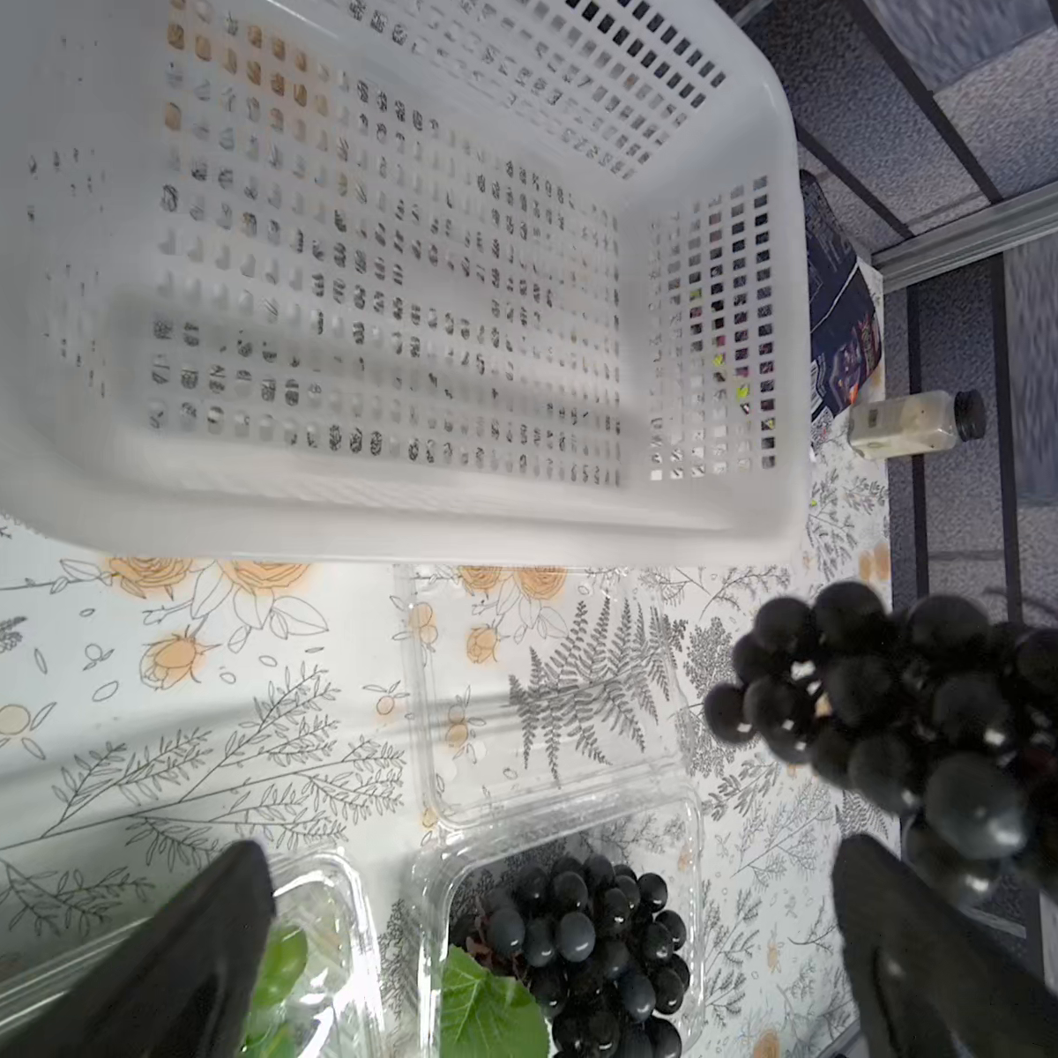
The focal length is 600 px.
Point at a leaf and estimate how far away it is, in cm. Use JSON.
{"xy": [491, 1016], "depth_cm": 27.6}
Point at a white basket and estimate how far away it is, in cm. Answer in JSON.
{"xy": [368, 273], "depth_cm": 26.7}
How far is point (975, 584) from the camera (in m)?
0.634
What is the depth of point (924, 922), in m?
0.074
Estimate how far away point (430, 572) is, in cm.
27.5
